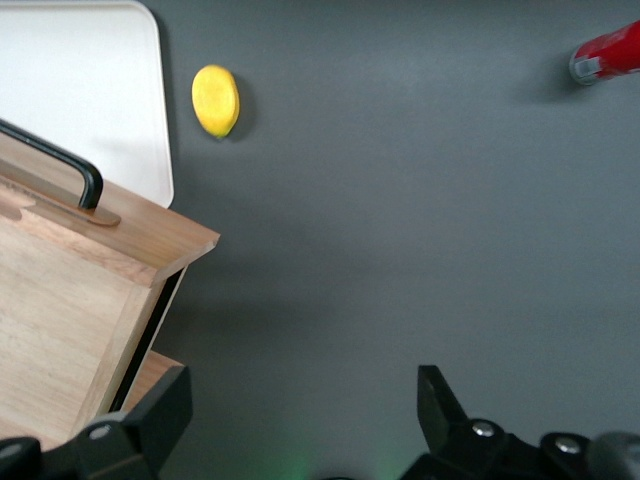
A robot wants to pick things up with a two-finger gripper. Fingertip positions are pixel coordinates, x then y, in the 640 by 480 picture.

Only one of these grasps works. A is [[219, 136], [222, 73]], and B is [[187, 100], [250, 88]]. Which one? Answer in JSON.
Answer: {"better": "B", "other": "finger_hits_object"}

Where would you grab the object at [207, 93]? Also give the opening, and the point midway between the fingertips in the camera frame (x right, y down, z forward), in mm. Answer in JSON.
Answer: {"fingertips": [[190, 105], [250, 106]], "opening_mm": 79, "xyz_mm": [-136, -176, 501]}

